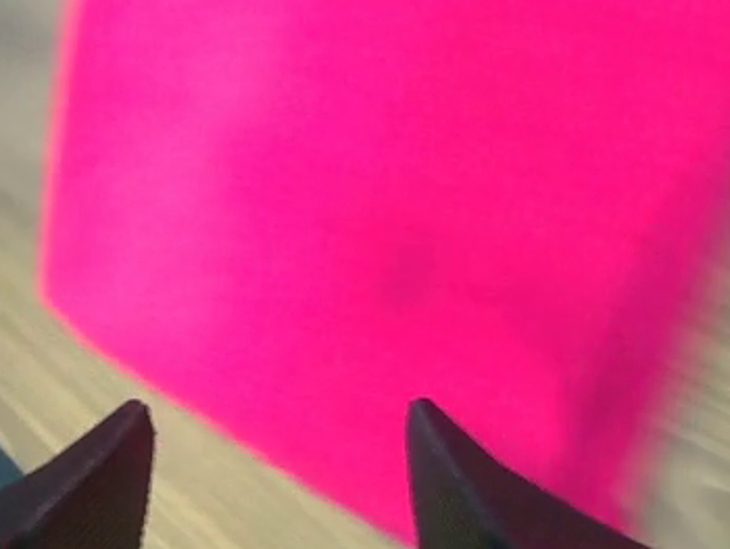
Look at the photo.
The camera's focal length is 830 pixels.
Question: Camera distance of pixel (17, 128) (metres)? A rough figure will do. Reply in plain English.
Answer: Somewhere near 0.32 meters.

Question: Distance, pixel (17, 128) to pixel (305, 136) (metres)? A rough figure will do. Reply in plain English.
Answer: 0.14 meters or so.

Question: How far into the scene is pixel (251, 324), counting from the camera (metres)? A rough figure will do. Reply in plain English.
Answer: I'd say 0.26 meters.

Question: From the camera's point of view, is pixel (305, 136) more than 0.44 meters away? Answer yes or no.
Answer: no

